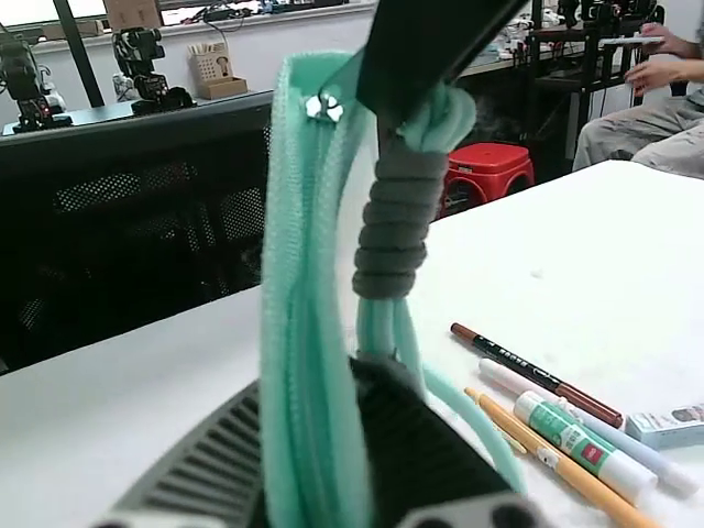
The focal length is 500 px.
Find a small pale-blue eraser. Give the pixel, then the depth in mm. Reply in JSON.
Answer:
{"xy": [670, 422], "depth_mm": 299}

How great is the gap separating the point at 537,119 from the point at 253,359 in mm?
2390

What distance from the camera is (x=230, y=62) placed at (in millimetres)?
2268

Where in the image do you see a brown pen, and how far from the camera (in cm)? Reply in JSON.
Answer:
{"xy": [517, 369], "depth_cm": 37.4}

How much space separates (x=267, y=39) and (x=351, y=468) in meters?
2.54

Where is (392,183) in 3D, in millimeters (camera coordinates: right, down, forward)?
(10, -20, 122)

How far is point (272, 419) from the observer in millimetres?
99

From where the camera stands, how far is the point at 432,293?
491mm

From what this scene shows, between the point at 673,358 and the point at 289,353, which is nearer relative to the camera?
the point at 289,353

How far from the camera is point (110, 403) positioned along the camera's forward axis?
392 millimetres

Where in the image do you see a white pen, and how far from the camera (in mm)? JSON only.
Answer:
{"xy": [497, 380], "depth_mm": 372}

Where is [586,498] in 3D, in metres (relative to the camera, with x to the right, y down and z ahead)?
(0.130, 0.130, 0.279)

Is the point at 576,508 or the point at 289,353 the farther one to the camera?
the point at 576,508

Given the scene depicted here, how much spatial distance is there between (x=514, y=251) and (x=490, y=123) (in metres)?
2.32

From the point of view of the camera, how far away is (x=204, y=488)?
86 millimetres

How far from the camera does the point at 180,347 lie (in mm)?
438

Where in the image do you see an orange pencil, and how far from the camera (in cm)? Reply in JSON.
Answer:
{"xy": [528, 439], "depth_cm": 30.8}

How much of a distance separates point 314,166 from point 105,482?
30.6cm

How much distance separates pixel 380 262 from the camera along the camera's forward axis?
0.12 meters

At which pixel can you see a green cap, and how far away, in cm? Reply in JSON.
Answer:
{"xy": [578, 446], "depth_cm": 29.3}

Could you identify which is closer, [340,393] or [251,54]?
[340,393]

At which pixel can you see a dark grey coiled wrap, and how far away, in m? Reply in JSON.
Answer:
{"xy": [391, 231], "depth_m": 0.117}

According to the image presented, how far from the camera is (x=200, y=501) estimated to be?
0.08 meters
